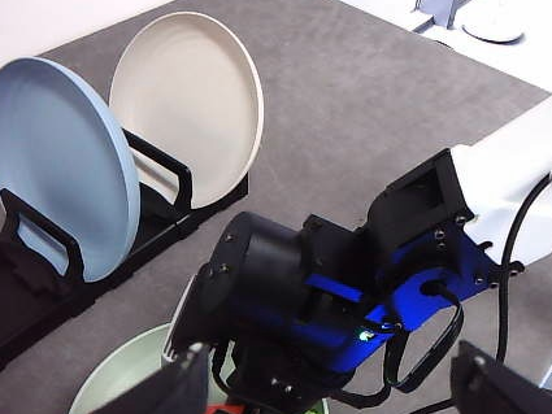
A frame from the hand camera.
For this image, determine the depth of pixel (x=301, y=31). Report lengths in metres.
0.998 metres
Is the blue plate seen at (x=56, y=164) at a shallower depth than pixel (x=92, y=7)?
yes
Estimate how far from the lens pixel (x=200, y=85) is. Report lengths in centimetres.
65.5 centimetres
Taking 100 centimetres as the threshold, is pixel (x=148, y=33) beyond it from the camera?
no
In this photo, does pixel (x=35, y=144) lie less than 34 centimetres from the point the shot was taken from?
no
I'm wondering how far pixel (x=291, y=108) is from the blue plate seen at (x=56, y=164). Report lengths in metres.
0.348 metres
